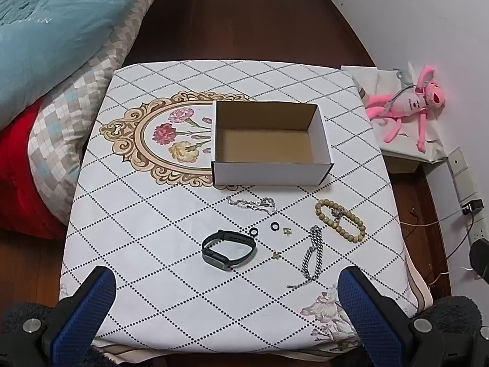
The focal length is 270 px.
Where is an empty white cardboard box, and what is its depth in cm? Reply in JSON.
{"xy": [321, 135], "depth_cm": 40.7}
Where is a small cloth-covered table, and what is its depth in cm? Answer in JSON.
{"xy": [153, 207], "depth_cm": 41.5}
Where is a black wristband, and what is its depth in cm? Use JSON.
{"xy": [228, 249], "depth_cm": 38.8}
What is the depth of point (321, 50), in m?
1.307
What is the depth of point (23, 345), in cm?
5.3
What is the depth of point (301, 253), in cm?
38.6
